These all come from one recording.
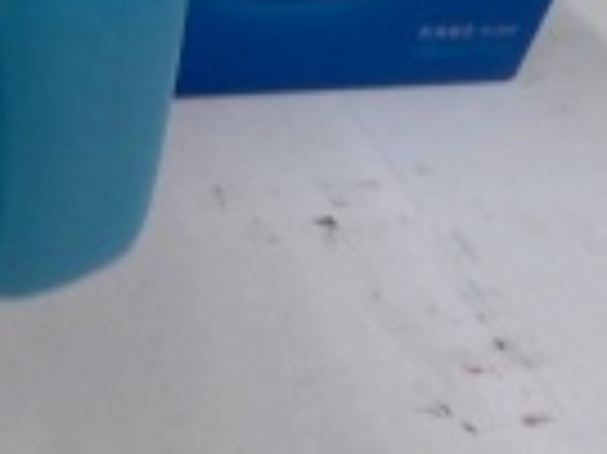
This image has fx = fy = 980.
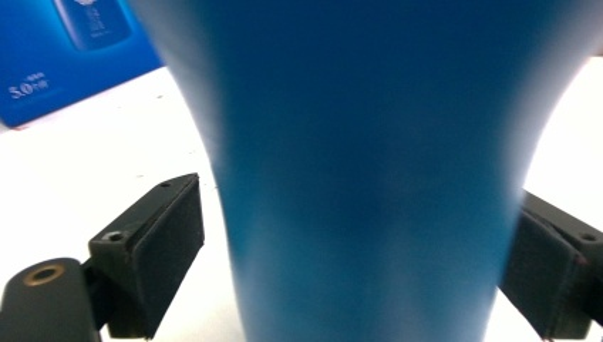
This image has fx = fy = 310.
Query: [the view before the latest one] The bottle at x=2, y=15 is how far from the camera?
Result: 4.9 in
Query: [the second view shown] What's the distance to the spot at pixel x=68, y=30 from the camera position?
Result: 12.7 in
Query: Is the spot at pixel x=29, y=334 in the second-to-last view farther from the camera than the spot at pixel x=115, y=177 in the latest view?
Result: yes
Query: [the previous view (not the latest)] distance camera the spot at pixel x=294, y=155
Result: 16.1 in
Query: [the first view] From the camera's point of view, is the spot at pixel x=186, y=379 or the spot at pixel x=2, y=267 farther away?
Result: the spot at pixel x=186, y=379
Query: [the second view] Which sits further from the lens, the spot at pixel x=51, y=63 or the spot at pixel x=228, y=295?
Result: the spot at pixel x=51, y=63
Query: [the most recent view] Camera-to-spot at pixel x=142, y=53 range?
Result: 15.4 in
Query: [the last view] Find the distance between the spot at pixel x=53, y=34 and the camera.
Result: 12.4 in
